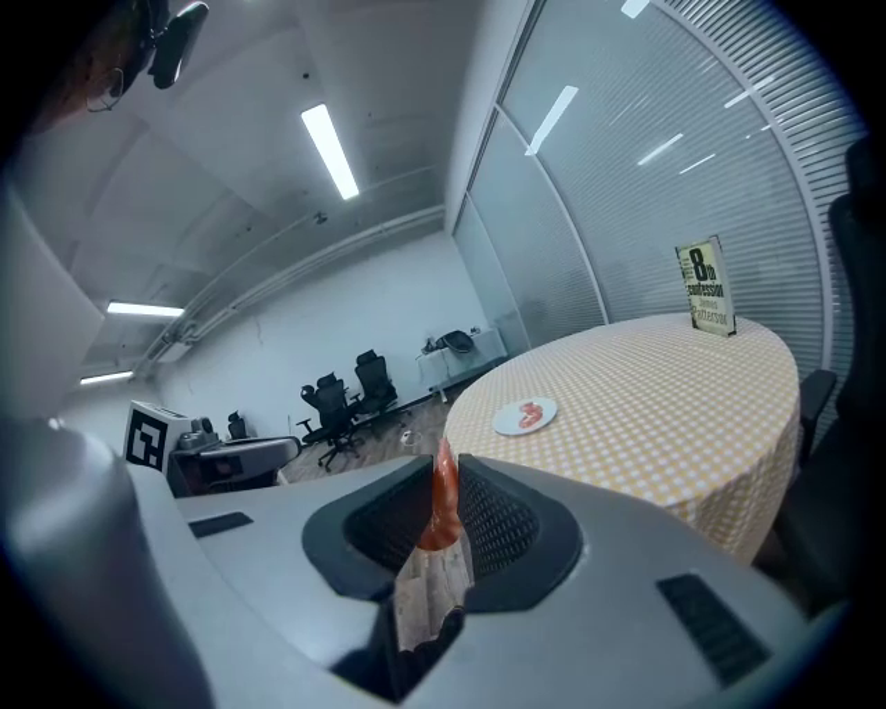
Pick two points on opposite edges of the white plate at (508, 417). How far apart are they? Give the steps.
True size ≈ 15.0 cm
Opposite edges: (493, 426), (557, 407)
Size in pixels = √((557 - 493)² + (426 - 407)²) = 67 px
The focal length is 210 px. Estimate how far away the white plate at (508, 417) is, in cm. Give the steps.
Distance = focal length · true size / size in pixels = 210 · 15.0 / 67 = 47.0 cm
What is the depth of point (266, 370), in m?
3.119
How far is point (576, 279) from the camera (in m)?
1.187
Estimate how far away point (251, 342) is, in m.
3.088
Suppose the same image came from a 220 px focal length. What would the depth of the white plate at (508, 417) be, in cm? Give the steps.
Distance = focal length · true size / size in pixels = 220 · 15.0 / 67 = 49.3 cm
